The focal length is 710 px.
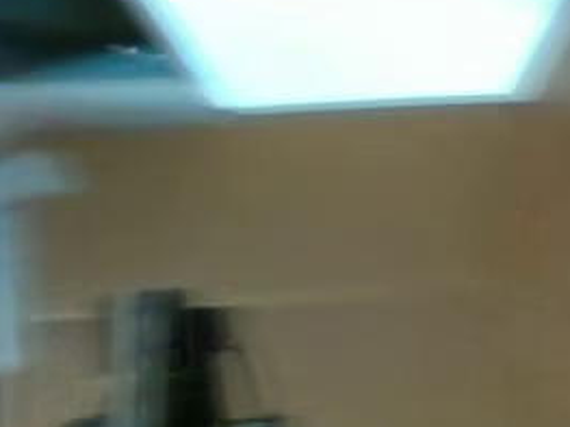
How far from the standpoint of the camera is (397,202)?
2.642 feet

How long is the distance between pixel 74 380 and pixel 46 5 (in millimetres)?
394

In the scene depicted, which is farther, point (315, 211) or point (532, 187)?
point (315, 211)

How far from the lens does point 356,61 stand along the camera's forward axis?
0.720 metres

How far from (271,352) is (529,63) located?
0.424m

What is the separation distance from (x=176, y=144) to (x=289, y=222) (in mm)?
155

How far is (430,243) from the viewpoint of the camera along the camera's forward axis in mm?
794

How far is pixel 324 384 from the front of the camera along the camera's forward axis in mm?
794

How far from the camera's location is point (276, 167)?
2.721 ft

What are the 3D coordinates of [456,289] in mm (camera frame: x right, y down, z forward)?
(196, 87, 783)

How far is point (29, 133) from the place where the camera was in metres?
0.872

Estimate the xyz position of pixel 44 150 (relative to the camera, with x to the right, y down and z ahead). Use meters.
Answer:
(-0.260, -0.069, 0.867)

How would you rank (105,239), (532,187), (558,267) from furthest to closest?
(105,239) > (532,187) > (558,267)

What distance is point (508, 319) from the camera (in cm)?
76.9

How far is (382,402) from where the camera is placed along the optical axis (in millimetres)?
781

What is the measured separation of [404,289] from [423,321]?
0.142 ft

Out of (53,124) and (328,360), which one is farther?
(53,124)

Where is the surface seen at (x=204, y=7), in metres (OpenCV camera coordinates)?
(-0.062, -0.171, 0.622)

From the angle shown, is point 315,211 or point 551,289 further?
point 315,211

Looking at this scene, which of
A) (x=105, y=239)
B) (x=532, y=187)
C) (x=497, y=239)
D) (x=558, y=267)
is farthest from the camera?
(x=105, y=239)

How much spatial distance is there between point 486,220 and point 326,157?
19.8 cm

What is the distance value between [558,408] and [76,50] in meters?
0.640

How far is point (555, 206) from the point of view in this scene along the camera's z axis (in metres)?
0.636
